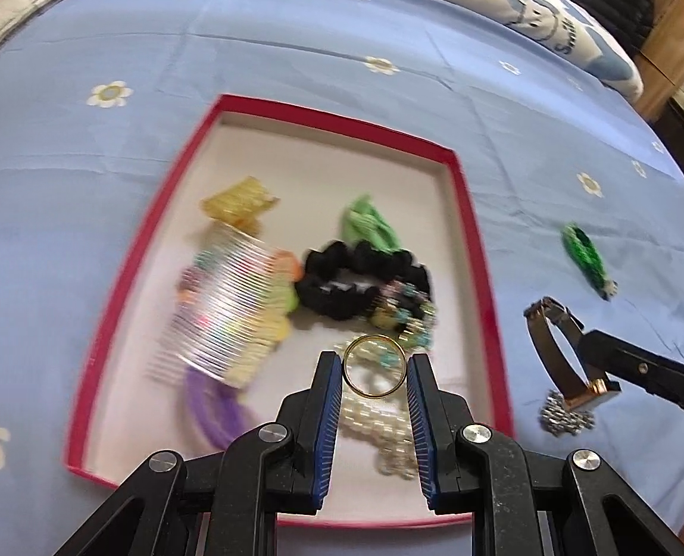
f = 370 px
[request] distance between the light blue sheet seen at (330, 28) and the shallow red-rimmed box seen at (477, 249)? (in m) Use a full sentence.
[reply] A string stretched from the light blue sheet seen at (330, 28) to the shallow red-rimmed box seen at (477, 249) would measure 0.400 meters.
[request] From where the camera stands, is the black scrunchie seen at (347, 284) or the iridescent comb seen at (235, 319) closer? Use a full sentence.
[reply] Out of the black scrunchie seen at (347, 284) and the iridescent comb seen at (235, 319), closest to the camera is the iridescent comb.
[request] From where the camera stands, is the light blue sheet seen at (330, 28) or point (662, 110) closer? Use a full sentence.
[reply] In the comparison between the light blue sheet seen at (330, 28) and point (662, 110), the closer to the camera is the light blue sheet seen at (330, 28).
[request] Which lies at a shorter distance from the camera: the gold clip seen at (238, 200) or the shallow red-rimmed box seen at (477, 249)? Use a full sentence.
[reply] Looking at the gold clip seen at (238, 200) and the shallow red-rimmed box seen at (477, 249), the camera sits closer to the gold clip.
[request] Next: point (164, 465) or point (568, 425), which is closer to the camera? Use a full sentence.
[reply] In the comparison between point (164, 465) and point (568, 425), the closer to the camera is point (164, 465).
[request] what depth is the light green scrunchie seen at (368, 224) at
(in m) Use a full sentence.
[reply] The light green scrunchie seen at (368, 224) lies at roughly 0.239 meters from the camera.
